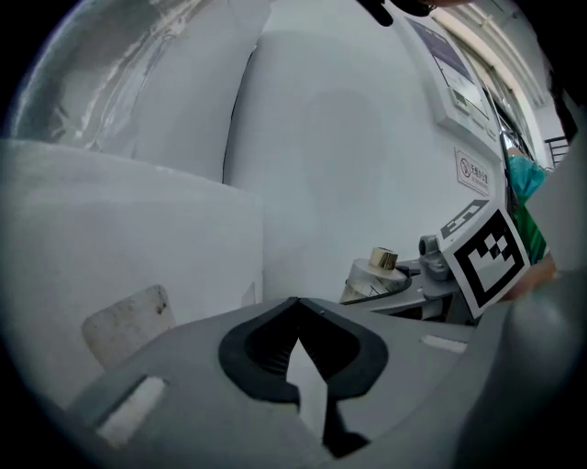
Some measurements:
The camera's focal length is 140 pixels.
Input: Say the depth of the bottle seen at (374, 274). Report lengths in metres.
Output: around 0.121 m
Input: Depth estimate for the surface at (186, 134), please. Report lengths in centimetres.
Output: around 11.9 cm
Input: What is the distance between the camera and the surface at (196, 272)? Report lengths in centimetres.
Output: around 10.0 cm
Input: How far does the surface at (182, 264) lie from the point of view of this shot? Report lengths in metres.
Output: around 0.085 m
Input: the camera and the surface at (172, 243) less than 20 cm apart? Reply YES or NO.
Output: YES
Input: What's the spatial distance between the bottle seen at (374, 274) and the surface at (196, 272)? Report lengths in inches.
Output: around 6.3 in
